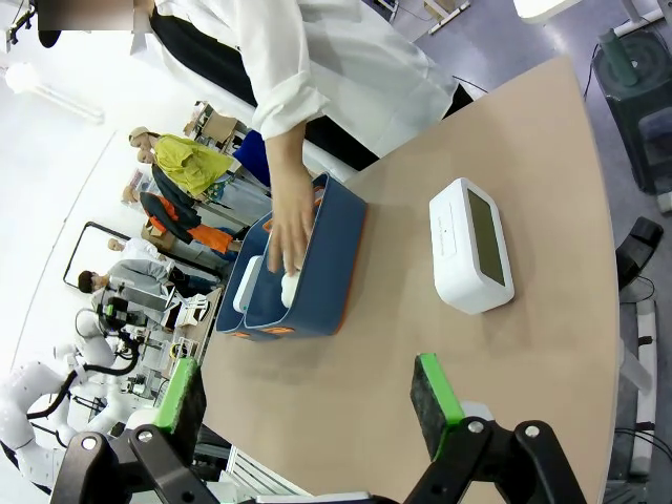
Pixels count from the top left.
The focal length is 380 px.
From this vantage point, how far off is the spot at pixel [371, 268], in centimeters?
58.8 centimeters.

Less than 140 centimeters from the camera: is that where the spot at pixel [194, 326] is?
No.

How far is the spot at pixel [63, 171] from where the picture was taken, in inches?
150.9 inches.

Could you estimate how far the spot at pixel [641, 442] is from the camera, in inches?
25.8 inches.

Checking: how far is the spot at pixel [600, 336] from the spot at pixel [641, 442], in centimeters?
79.5 centimeters.

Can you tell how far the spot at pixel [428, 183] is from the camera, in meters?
0.545 meters.

